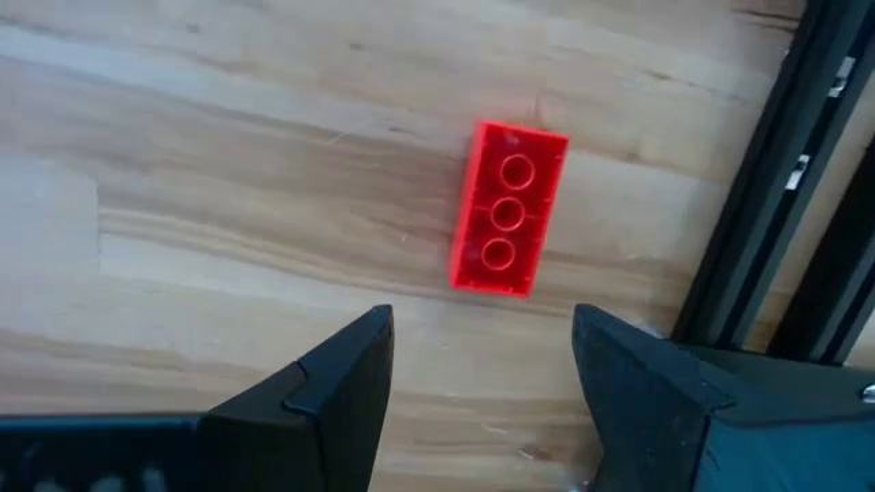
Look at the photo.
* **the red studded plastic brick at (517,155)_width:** 3 centimetres.
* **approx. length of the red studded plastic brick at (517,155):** 6 centimetres.
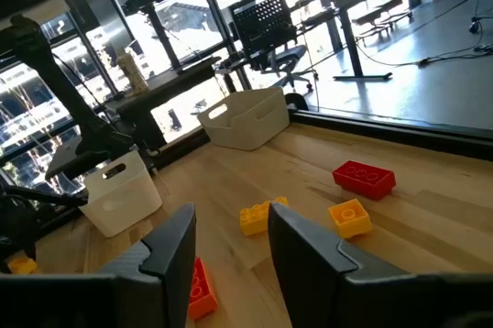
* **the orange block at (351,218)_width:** 3 centimetres.
